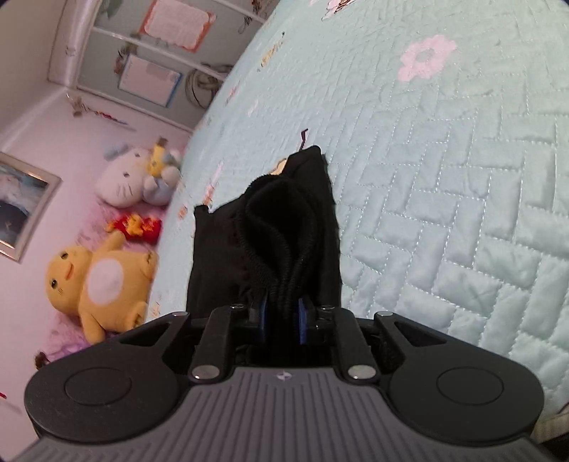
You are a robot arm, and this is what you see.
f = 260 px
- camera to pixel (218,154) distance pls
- 65cm or so.
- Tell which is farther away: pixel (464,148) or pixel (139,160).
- It's pixel (139,160).
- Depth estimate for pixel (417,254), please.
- Approximately 11cm.
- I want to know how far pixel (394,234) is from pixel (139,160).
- 172cm
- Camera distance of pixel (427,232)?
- 11cm, roughly.
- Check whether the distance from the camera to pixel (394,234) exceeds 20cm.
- no
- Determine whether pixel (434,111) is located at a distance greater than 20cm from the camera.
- no
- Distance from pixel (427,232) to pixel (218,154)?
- Looks like 63cm.
